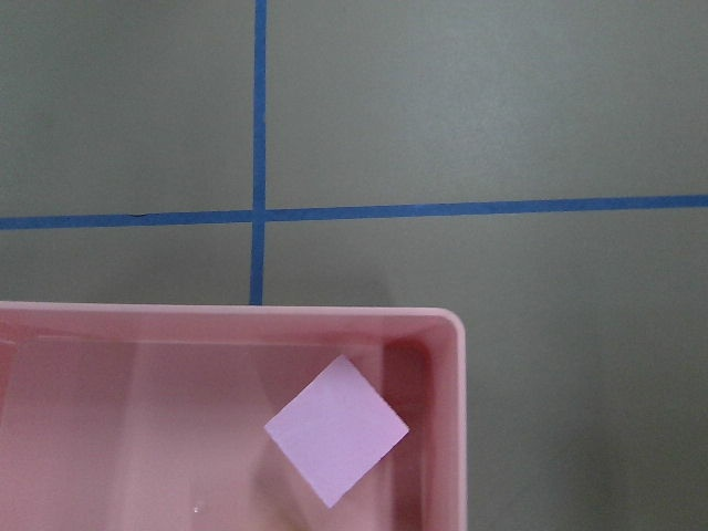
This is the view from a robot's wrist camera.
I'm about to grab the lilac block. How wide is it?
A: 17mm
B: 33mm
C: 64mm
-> C: 64mm
